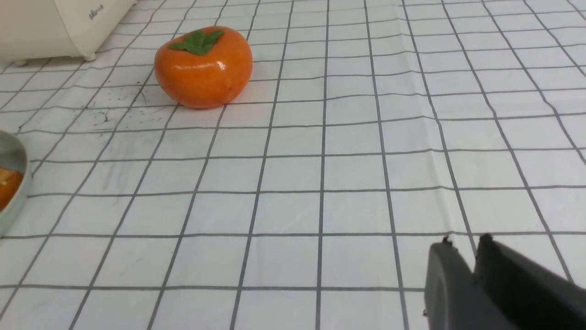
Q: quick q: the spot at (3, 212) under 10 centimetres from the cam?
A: no
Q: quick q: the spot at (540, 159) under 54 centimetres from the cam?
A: yes
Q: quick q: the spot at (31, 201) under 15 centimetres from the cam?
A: no
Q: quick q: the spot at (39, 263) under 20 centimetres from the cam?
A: no
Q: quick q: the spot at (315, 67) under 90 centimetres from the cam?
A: yes
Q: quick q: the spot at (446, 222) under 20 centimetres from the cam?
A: no
